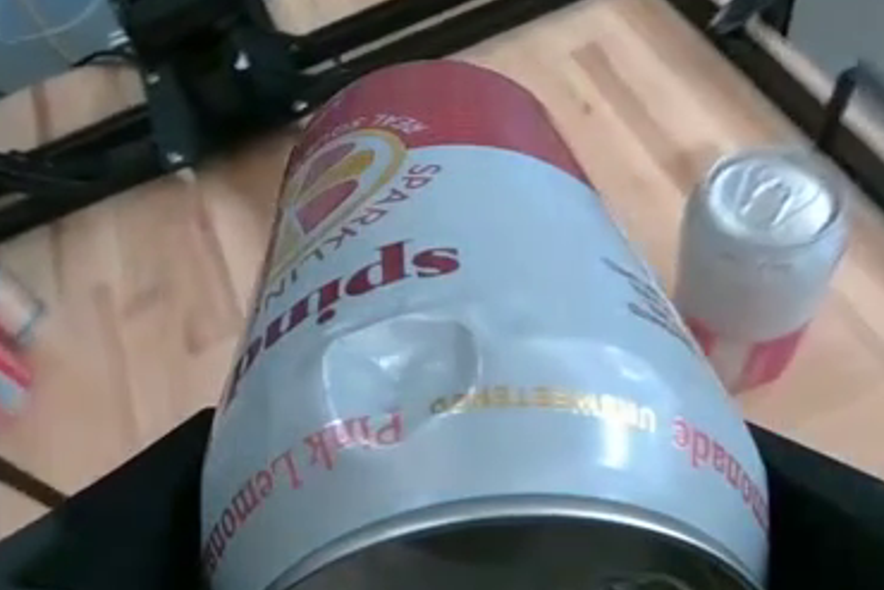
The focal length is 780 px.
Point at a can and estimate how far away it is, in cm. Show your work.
Pixel: (763, 223)
Opposite edges: (680, 261), (830, 276)
Span in pixels = sqrt((830 - 680)**2 + (276 - 261)**2) = 151 px
True span ~ 6.0 cm
Depth = focal length * true span / span in pixels = 780 * 6.0 / 151 = 31.0 cm
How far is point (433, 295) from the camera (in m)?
0.076
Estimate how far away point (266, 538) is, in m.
0.067
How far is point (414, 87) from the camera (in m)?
0.123
